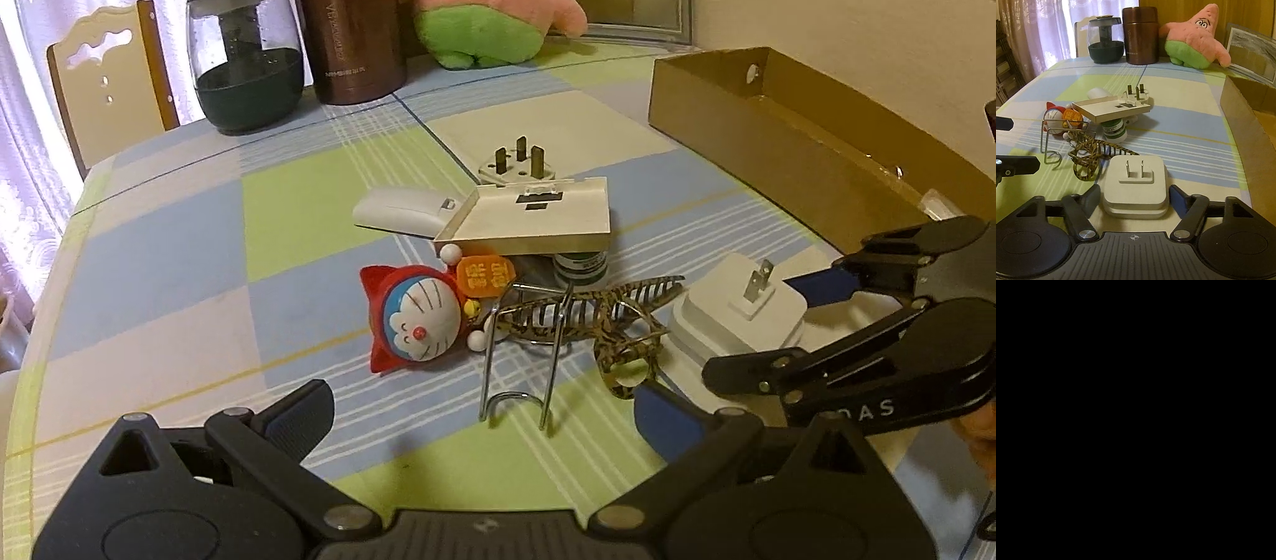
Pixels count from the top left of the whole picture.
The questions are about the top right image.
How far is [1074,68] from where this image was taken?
1.603 ft

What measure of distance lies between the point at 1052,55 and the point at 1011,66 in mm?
761

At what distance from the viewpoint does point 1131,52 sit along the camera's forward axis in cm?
45.5

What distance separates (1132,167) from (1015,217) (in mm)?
106

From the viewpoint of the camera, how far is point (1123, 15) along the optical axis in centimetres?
38.8

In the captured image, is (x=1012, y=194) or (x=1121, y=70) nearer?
(x=1012, y=194)

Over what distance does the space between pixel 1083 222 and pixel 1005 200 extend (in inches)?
7.27

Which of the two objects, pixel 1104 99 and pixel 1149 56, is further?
pixel 1149 56

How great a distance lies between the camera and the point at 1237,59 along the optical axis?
1.357 ft

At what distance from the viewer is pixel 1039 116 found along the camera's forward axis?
0.288 m

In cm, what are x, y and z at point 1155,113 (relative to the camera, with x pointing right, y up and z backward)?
(3.3, 4.6, -27.3)

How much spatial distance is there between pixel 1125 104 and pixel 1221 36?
473 millimetres

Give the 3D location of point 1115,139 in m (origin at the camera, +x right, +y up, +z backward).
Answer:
(-0.028, 0.001, -0.219)

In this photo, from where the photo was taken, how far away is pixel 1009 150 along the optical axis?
22.0cm

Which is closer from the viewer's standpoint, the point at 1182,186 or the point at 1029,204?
the point at 1029,204

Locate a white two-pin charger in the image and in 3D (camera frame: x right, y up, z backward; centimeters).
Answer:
[1135,185], at (-0.1, -4.1, -14.2)

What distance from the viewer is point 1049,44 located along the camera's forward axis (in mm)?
1306

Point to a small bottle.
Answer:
(1114,129)

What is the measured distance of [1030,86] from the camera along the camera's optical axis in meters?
0.421
